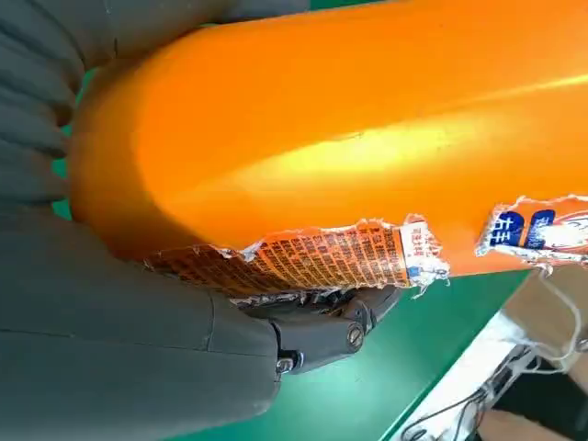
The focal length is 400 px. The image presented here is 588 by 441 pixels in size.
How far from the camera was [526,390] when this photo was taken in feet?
3.270

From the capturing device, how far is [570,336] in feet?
2.055

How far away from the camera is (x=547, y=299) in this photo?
661mm

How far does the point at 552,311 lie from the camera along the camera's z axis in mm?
651
